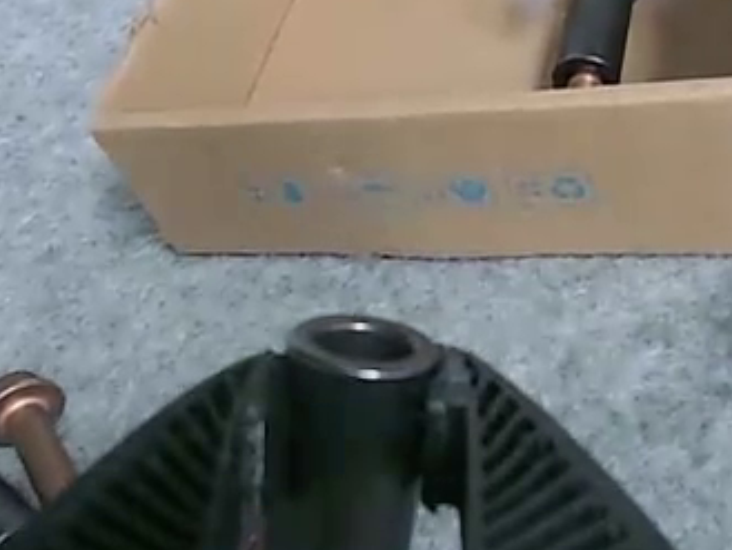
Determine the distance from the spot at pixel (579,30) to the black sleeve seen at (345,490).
~7.0 inches
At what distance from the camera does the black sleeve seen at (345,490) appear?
~4.9 inches
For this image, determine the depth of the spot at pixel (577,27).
~10.4 inches
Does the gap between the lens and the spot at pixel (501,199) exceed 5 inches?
Yes
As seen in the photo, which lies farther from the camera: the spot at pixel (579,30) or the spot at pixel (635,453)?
The spot at pixel (579,30)
